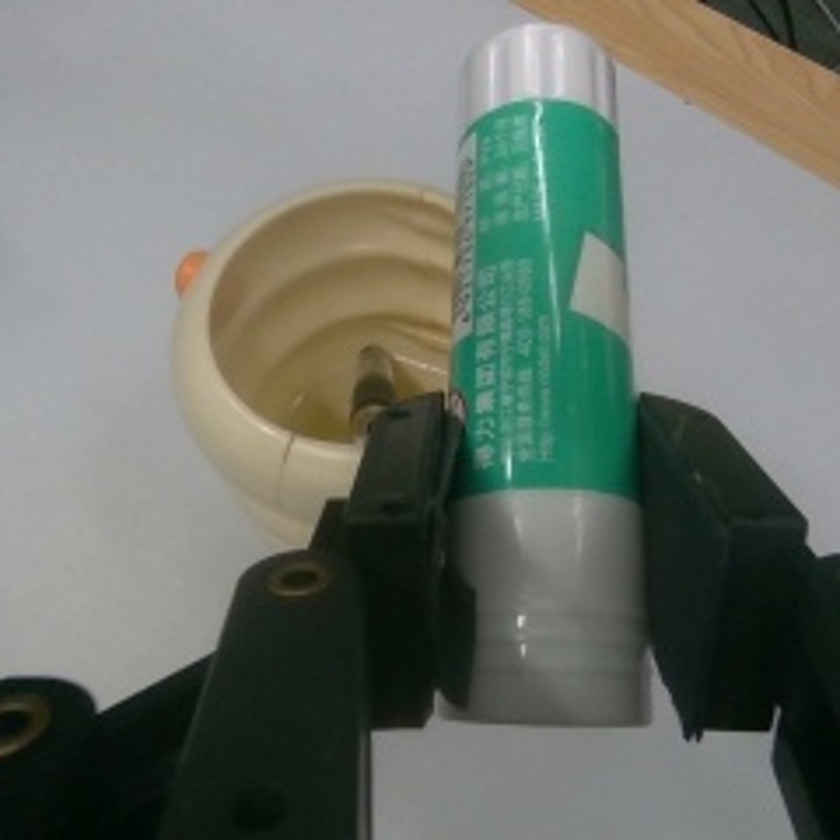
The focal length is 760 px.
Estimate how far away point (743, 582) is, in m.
0.07
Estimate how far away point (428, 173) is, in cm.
34.4
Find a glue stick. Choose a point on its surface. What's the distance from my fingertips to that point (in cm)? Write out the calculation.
Where the fingertips would meet: at (524, 464), depth ≈ 11.2 cm
Glue stick: at (544, 509), depth ≈ 9.0 cm
Forward = object depth - fingertip depth = 9.0 - 11.2 = -2.2 cm
Right of the fingertips ≈ 0.1 cm
Down from the fingertips ≈ 0.4 cm
Straight-line distance = √(forward² + right² + down²) = √((-2.2)² + 0.1² + 0.4²) = 2.2 cm
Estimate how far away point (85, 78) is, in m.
0.37
